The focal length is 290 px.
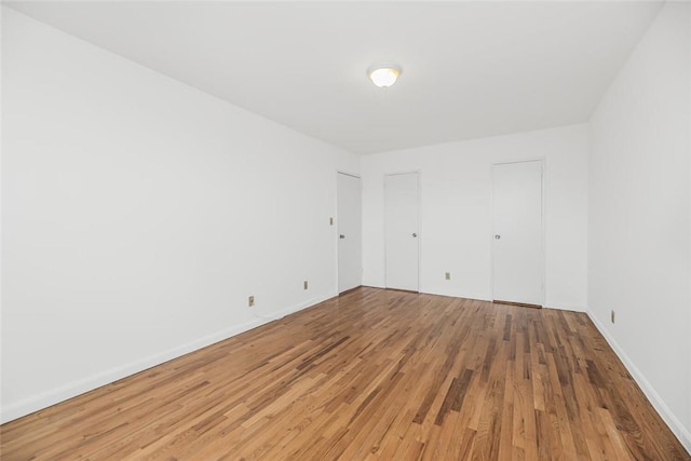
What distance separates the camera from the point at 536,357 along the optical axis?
8.30 feet

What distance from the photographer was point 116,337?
2.21 metres

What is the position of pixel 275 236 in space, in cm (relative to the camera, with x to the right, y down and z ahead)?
(-87, 8, 365)

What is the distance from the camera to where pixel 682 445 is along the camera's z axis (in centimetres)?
151

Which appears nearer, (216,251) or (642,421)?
(642,421)

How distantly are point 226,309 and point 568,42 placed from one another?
3.68 m

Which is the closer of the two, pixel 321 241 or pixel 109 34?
pixel 109 34

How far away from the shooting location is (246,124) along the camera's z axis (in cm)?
326

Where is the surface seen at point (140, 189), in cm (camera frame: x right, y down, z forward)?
(-166, -33, 236)

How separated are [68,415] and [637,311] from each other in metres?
3.95

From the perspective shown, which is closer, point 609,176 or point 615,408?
point 615,408

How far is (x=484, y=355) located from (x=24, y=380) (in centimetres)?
332

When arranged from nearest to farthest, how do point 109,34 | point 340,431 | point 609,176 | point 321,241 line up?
point 340,431 < point 109,34 < point 609,176 < point 321,241

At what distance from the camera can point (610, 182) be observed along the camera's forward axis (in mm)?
2809

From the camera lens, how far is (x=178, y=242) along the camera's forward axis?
2627 mm

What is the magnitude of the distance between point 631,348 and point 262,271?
11.3 ft

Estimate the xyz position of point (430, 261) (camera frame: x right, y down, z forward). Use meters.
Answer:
(1.41, 0.52, 4.83)

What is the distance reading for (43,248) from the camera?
1.88m

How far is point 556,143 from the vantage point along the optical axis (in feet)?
12.9

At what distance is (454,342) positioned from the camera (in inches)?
113

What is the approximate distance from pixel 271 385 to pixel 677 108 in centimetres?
305

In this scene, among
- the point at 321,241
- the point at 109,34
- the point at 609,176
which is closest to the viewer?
the point at 109,34

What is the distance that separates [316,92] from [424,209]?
277cm
